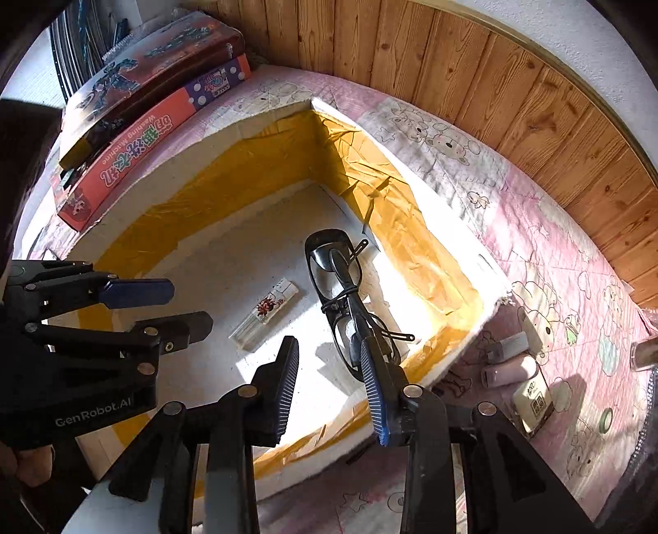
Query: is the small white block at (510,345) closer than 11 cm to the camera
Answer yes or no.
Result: no
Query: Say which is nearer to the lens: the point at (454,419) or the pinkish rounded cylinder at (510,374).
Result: the point at (454,419)
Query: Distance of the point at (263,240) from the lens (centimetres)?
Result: 26.3 cm
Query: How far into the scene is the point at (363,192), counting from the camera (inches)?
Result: 9.0 in
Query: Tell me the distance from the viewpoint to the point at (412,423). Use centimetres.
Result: 6.3 cm
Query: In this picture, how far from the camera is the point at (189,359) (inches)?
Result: 8.5 in
